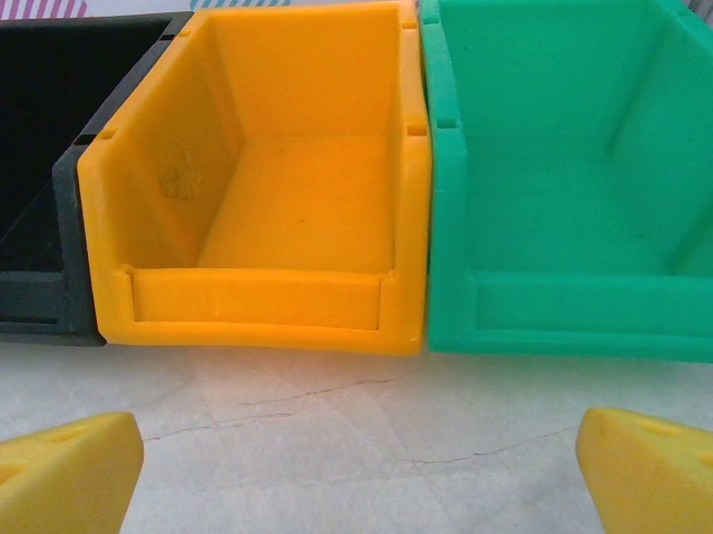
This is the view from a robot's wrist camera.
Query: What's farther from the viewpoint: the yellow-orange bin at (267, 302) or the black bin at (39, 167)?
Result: the black bin
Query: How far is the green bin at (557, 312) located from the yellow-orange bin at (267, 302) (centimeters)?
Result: 9.7 cm
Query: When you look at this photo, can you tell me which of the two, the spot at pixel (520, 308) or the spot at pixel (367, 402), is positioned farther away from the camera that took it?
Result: the spot at pixel (367, 402)
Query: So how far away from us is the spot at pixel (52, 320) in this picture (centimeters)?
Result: 16.6 cm
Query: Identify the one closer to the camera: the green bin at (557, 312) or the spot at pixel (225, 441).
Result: the green bin at (557, 312)
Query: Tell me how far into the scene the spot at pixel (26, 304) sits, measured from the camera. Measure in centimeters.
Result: 16.5 cm
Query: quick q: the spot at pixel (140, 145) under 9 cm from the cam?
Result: no
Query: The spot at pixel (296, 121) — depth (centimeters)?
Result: 27.8 cm
